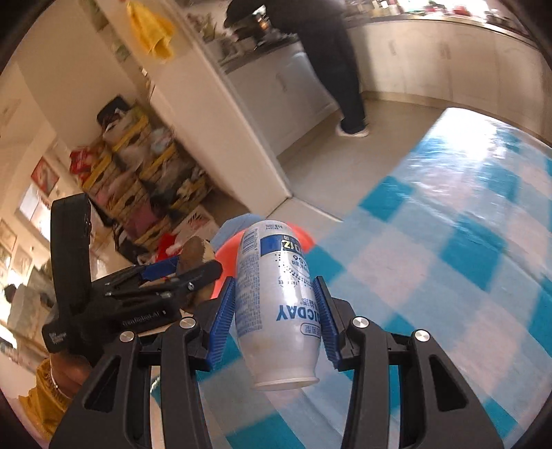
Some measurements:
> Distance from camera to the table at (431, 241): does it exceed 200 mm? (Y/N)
N.
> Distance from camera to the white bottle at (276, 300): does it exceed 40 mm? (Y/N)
Y.
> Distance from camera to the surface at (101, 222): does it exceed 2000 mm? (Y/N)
N.
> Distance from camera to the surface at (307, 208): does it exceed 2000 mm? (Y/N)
N.
